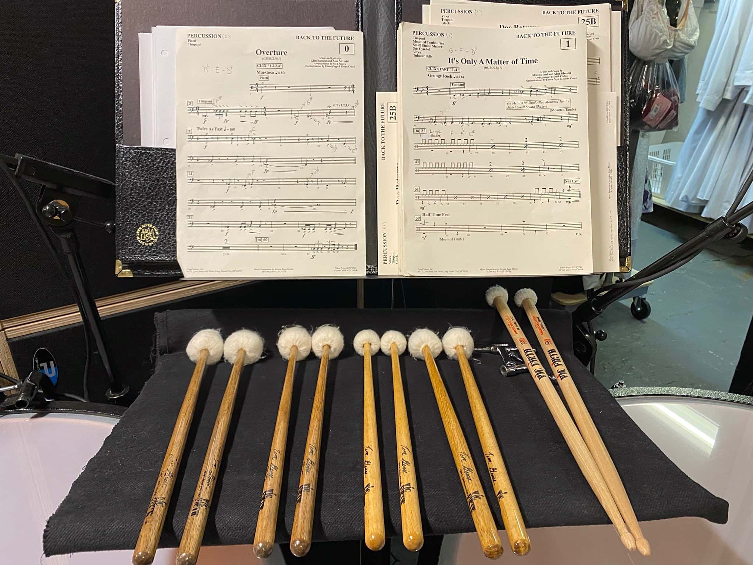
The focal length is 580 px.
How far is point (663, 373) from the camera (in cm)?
156.5
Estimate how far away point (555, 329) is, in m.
0.780
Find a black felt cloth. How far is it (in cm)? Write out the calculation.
Pixel: (339, 472)
Endpoints: (86, 467), (718, 498)
Apparent size = √((718 - 86)² + (498 - 467)²) = 633 px
True size ≈ 66.8 cm
Distance from the camera = focal length · true size / apparent size = 580 · 66.8 / 633 = 61.2 cm
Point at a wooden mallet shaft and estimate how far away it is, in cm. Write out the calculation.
Pixel: (585, 425)
Endpoints: (526, 298), (648, 554)
Apparent size = √((648 - 526)² + (554 - 298)²) = 284 px
True size ≈ 30.6 cm
Distance from the camera = focal length · true size / apparent size = 580 · 30.6 / 284 = 62.5 cm
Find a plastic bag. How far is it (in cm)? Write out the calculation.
Pixel: (653, 96)
Endpoints: (650, 61), (656, 130)
Apparent size = √((656 - 650)² + (130 - 61)²) = 69 px
True size ≈ 16.6 cm
Distance from the camera = focal length · true size / apparent size = 580 · 16.6 / 69 = 139.5 cm
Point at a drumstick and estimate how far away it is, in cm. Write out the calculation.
Pixel: (561, 414)
Endpoints: (491, 288), (631, 550)
Apparent size = √((631 - 491)² + (550 - 288)²) = 297 px
True size ≈ 32.4 cm
Distance from the camera = focal length · true size / apparent size = 580 · 32.4 / 297 = 63.3 cm
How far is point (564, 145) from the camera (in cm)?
69.7
